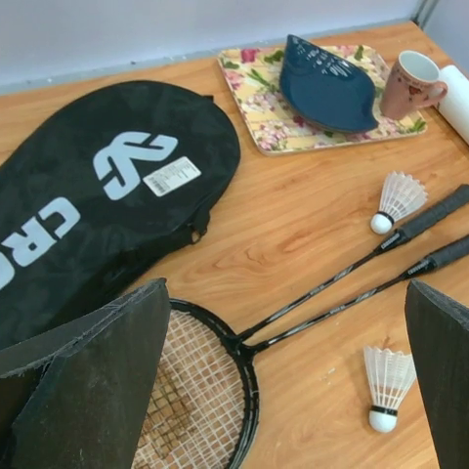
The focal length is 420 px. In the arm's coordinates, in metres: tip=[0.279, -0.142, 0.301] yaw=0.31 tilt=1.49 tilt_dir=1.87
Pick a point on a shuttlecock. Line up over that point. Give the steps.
Shuttlecock: pixel (390, 366)
Going straight down, the gripper lands at: (220, 430)
Gap right in the picture: about 0.156 m
Gap up in the picture: about 0.059 m
Picture right, in the arm's axes = (cos(yaw), sin(yaw)) = (cos(0.31), sin(0.31)) = (0.952, 0.305)
Picture up, in the arm's axes = (-sin(yaw), cos(yaw)) = (-0.305, 0.952)
Move = gap right * picture right + gap up * picture up = 0.156 * (0.952, 0.305) + 0.059 * (-0.305, 0.952) = (0.131, 0.104) m
Goal = tip + move = (0.279, -0.142) + (0.131, 0.104) = (0.410, -0.038) m
Length of the move = sqrt(0.131^2 + 0.104^2) = 0.167 m
Lined up to begin with (within 0.02 m)? 0.167 >= 0.02, so no
